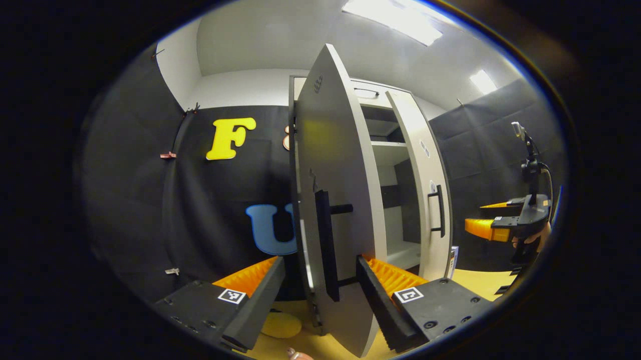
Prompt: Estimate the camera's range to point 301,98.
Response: 0.361 m.

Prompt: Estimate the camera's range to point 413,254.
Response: 0.501 m.

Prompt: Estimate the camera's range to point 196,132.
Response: 0.695 m.

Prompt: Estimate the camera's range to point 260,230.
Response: 0.716 m.

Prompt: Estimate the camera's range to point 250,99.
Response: 0.870 m.

